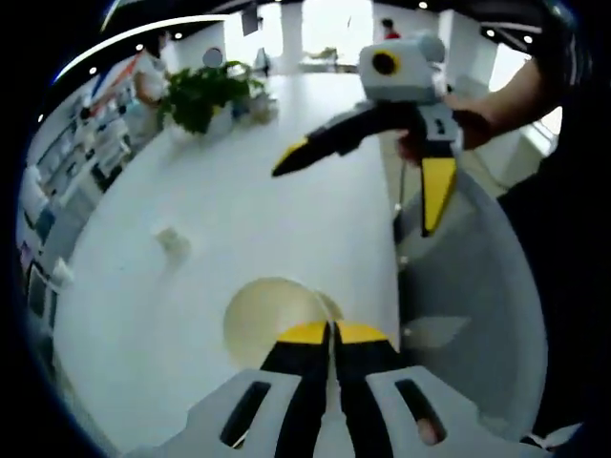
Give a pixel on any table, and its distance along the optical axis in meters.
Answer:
286,219, 0.368 metres
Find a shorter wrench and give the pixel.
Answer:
Shorter wrench not visible
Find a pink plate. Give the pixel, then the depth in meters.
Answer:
Not in frame
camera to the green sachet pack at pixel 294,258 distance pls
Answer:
Not in the image
